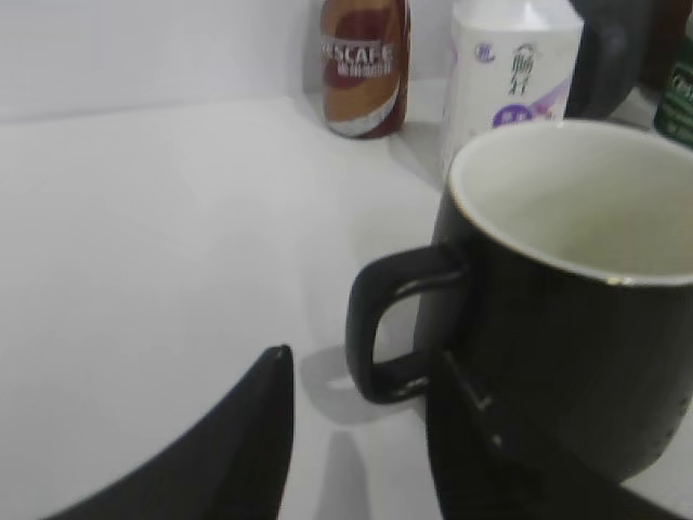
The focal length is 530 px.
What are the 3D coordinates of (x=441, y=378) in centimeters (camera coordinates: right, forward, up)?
(1.8, 10.1, -2.6)

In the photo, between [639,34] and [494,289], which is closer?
[494,289]

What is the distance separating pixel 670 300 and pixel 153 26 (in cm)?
35.2

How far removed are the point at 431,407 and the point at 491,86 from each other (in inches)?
7.39

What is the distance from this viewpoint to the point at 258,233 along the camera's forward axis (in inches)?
10.69

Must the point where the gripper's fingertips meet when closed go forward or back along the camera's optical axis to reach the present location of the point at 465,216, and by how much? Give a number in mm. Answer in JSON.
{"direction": "forward", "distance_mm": 22}

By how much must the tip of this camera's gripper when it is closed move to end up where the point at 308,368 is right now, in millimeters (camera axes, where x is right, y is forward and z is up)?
(-17, 81, -16)

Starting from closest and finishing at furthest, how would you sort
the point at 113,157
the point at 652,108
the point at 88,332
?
the point at 88,332, the point at 113,157, the point at 652,108

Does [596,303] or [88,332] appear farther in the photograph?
[88,332]

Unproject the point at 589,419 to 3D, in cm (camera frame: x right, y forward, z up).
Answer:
(6.5, 14.4, -4.8)

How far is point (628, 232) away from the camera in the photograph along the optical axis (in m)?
0.179

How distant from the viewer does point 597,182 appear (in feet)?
0.596

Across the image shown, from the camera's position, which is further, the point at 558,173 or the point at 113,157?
the point at 113,157

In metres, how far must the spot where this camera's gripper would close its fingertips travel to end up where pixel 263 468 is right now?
0.036

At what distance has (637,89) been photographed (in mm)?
401

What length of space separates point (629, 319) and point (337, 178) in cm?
21.1

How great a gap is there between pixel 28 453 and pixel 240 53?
11.59 inches

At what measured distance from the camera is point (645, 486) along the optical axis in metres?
0.164

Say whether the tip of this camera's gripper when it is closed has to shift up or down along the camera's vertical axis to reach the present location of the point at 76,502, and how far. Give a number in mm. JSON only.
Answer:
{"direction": "down", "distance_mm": 48}

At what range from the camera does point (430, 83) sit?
0.425 meters

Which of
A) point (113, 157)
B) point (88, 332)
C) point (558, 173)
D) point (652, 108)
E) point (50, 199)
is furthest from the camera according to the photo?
point (652, 108)

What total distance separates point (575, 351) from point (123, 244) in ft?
0.708

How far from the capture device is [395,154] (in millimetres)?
335

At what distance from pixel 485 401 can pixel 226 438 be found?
0.142 feet

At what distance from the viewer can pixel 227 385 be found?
0.197m

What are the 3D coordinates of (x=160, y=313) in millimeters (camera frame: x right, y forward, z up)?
(-79, 227, -30)

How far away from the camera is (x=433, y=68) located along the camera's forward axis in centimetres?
43.3
